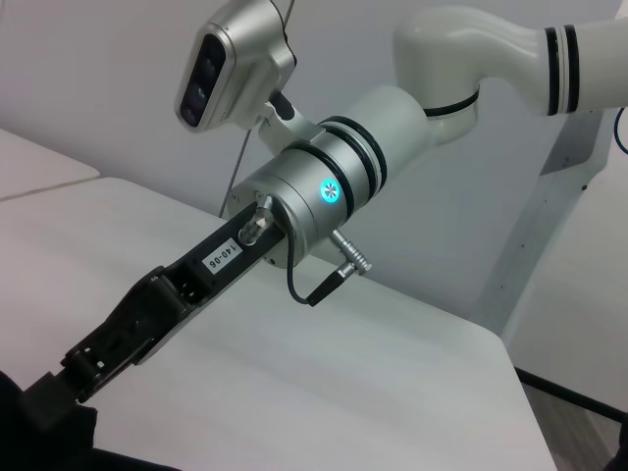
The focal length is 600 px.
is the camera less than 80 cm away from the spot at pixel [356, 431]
yes

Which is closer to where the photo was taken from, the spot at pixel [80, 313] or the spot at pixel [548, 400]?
spot at pixel [80, 313]

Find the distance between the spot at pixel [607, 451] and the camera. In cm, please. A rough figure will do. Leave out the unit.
260

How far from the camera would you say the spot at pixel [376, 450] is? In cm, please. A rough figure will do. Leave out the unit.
43

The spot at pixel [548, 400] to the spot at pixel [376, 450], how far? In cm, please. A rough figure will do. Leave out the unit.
278

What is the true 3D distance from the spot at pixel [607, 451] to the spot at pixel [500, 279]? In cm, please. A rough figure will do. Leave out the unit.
97

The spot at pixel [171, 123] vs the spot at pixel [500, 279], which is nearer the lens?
spot at pixel [171, 123]

